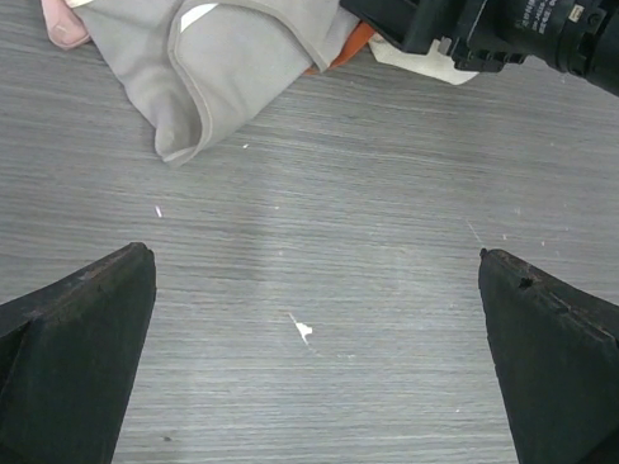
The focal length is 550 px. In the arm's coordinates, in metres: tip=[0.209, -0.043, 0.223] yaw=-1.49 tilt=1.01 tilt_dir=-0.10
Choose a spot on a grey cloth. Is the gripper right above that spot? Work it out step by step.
Grey cloth: at (203, 72)
Going straight down, the gripper lands at: (227, 252)
Offset right in the picture ~ -0.020 m
Offset up in the picture ~ 0.108 m
Picture right, in the arm's axes = (cos(yaw), sin(yaw)) = (cos(-1.49), sin(-1.49)) = (0.081, -0.997)
Picture up, in the arm's axes = (-sin(yaw), cos(yaw)) = (0.997, 0.081)
Move = offset right * picture right + offset up * picture up = -0.020 * (0.081, -0.997) + 0.108 * (0.997, 0.081) = (0.106, 0.029) m
Goal = tip + move = (0.209, -0.043) + (0.106, 0.029) = (0.315, -0.014) m
Distance to move = sqrt(0.106**2 + 0.029**2) = 0.110 m
Lined up (within 0.02 m)? 0.110 >= 0.02, so no
